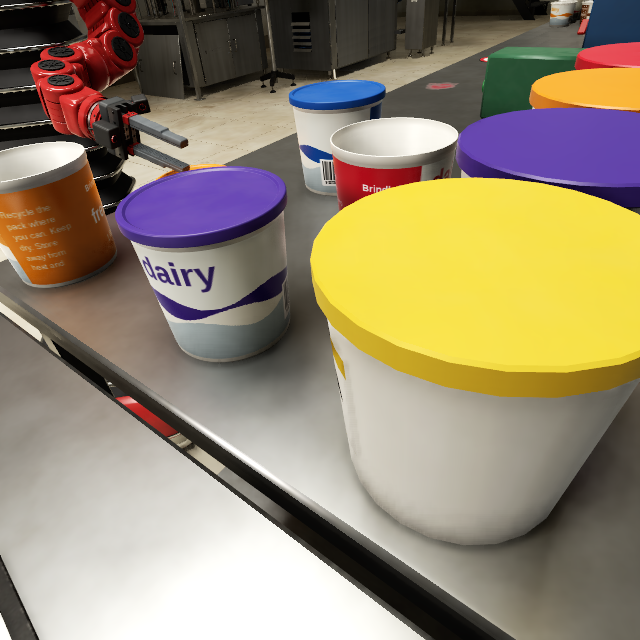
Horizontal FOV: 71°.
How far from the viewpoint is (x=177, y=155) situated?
11.840 feet

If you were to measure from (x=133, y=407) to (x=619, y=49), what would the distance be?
1232 millimetres

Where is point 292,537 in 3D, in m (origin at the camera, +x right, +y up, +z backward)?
(-0.016, -0.125, -0.257)

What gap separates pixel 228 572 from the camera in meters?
0.24

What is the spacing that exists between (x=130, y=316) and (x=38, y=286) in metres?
0.14

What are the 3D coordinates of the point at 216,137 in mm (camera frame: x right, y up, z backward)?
(-910, 1605, -3929)

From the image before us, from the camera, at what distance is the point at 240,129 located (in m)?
4.07

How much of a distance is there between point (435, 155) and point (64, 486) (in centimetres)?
38.4

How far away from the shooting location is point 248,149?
359.7 cm

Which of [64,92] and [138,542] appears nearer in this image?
[138,542]

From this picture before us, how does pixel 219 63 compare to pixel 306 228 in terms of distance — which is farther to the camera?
pixel 219 63

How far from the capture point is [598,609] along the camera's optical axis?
0.22 meters

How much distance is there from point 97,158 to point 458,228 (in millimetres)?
1110

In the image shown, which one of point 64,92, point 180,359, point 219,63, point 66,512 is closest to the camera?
point 66,512

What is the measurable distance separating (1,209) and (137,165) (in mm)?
3438

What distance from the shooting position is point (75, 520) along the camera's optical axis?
0.902ft

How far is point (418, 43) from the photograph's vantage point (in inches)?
243.00

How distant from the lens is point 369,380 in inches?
7.60

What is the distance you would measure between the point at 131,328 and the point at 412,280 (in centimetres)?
32.2

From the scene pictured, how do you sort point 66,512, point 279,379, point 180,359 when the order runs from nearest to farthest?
point 66,512 → point 279,379 → point 180,359

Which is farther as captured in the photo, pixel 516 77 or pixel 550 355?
pixel 516 77

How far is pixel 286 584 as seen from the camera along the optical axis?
237 mm

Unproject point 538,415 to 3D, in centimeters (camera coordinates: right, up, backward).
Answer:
(8.1, -3.5, -16.5)
